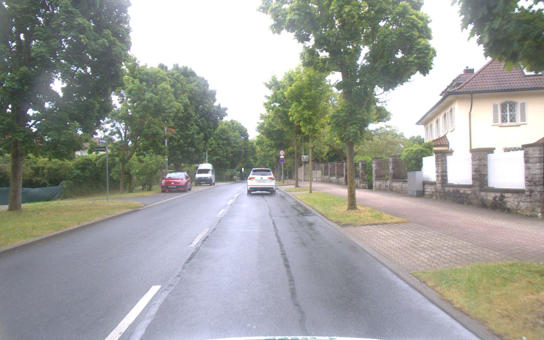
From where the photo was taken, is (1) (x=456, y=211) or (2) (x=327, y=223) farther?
(1) (x=456, y=211)

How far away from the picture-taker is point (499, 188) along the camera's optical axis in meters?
14.4

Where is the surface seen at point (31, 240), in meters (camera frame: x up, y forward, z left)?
(-1.37, 8.98, 4.80)

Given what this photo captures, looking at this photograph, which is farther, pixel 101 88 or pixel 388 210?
pixel 101 88

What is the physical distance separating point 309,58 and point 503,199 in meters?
7.57

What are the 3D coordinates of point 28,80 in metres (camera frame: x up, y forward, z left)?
(2.68, 14.82, 8.03)

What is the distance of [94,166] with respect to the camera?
3561cm

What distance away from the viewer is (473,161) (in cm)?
1633

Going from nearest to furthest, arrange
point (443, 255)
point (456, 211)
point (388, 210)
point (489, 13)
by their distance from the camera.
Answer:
point (489, 13), point (443, 255), point (456, 211), point (388, 210)

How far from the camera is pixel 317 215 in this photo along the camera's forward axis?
47.9 ft

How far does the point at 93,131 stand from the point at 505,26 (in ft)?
55.9

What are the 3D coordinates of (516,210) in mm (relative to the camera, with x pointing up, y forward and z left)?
(-1202, 13357, -7022)

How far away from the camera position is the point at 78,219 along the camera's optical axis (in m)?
12.4

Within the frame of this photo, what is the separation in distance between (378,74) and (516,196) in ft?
17.5

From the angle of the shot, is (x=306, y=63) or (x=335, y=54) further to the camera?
(x=306, y=63)

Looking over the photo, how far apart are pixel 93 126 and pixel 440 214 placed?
13.4 m

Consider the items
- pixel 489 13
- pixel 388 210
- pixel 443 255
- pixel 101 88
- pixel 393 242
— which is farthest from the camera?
pixel 101 88

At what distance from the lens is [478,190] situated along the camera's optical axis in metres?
15.8

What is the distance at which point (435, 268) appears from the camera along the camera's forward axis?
6501 millimetres

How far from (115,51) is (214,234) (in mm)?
9543

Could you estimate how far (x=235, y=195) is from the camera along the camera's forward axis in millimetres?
26231

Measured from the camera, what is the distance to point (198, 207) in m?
18.0

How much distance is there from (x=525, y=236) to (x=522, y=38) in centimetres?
550
